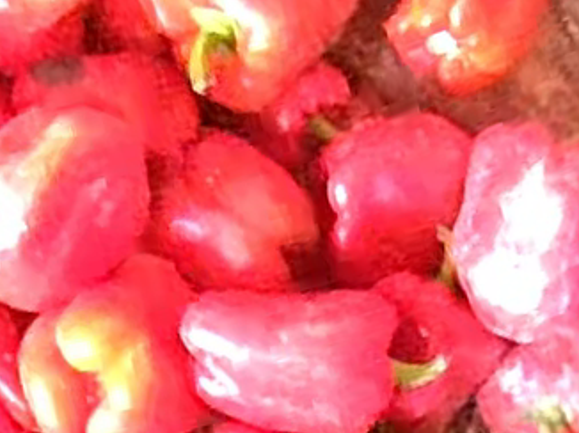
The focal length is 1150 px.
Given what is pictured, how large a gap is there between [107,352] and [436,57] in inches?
11.11

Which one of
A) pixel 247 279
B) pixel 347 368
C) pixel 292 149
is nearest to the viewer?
pixel 347 368

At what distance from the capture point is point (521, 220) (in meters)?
0.582

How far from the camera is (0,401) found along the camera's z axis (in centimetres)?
61.1

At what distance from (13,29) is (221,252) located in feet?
0.548

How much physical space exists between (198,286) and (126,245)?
0.199ft

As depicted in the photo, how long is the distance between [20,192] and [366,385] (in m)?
0.197

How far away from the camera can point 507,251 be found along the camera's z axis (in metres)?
0.588

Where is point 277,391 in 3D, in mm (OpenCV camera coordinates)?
(-6, 89, 584)

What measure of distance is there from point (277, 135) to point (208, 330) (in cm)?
17.3

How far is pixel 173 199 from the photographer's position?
65.9 cm

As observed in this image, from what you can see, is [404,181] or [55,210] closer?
[55,210]

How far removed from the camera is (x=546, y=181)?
0.572 metres

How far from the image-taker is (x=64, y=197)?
580mm

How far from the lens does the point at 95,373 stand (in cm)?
59.8

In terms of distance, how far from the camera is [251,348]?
57.8 cm

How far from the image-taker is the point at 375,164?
2.142 ft

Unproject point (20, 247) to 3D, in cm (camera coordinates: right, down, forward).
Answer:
(-13.6, 1.6, 57.8)

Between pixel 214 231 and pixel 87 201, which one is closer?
pixel 87 201

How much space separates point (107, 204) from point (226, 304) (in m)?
0.083

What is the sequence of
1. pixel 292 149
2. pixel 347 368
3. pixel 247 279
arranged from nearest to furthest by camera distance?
pixel 347 368, pixel 247 279, pixel 292 149

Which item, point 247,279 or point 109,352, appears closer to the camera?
point 109,352

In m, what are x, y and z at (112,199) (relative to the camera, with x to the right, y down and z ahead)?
(-0.092, -0.009, 0.599)
